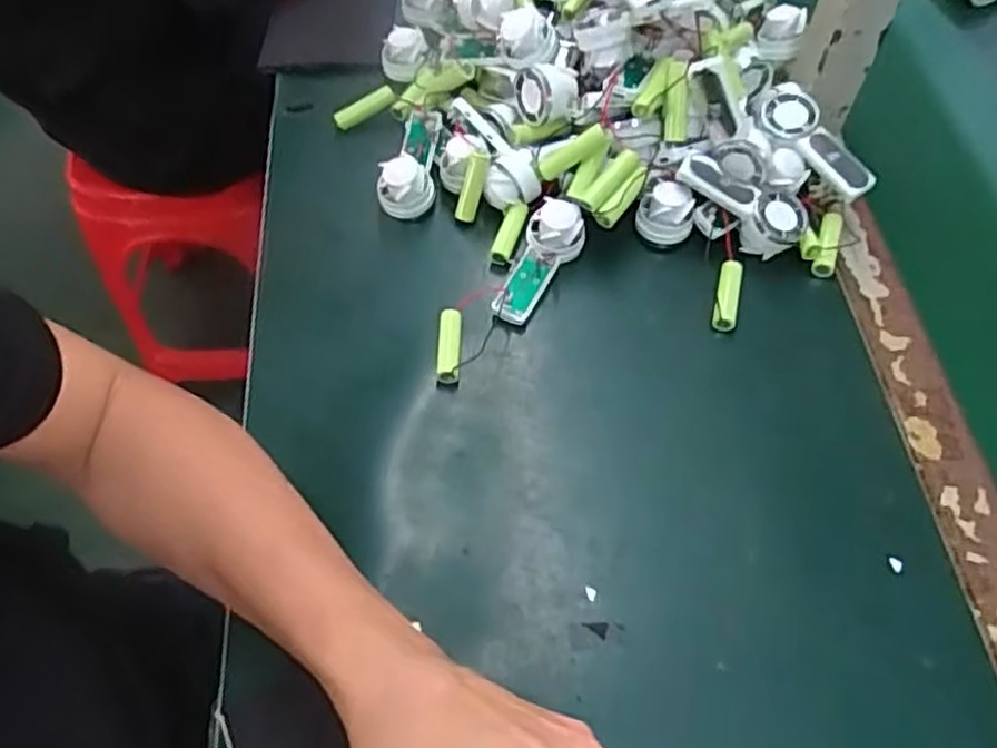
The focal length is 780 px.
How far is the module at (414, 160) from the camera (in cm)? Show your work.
Endpoints: (414, 111), (404, 220)
Actual size ≈ 8.4 cm
Size in the image = √((414 − 404)² + (220 − 111)²) = 109 px
Distance from the camera = focal length × actual size / size in the image = 780 × 8.4 / 109 = 60.1 cm
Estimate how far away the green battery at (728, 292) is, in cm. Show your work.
Endpoints: (733, 260), (722, 332)
Actual size ≈ 5.0 cm
Size in the image = √((733 − 722)² + (332 − 260)²) = 73 px
Distance from the camera = focal length × actual size / size in the image = 780 × 5.0 / 73 = 53.4 cm
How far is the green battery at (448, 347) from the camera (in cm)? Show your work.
Endpoints: (451, 308), (446, 386)
Actual size ≈ 5.1 cm
Size in the image = √((451 − 446)² + (386 − 308)²) = 78 px
Distance from the camera = focal length × actual size / size in the image = 780 × 5.1 / 78 = 51.0 cm
